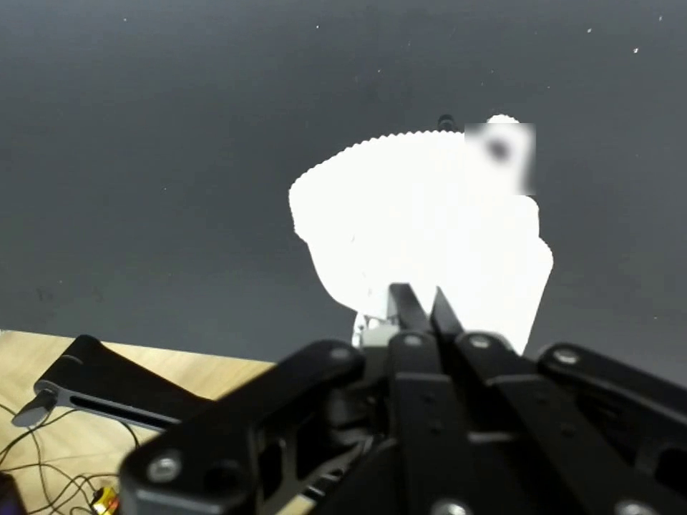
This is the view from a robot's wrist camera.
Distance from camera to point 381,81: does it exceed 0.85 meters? no
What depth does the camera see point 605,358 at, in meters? 0.123 meters
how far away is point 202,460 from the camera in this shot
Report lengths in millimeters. 86 millimeters
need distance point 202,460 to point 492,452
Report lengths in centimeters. 5.0 centimeters
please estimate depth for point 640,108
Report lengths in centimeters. 40.5 centimeters
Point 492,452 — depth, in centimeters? 9.4 centimeters
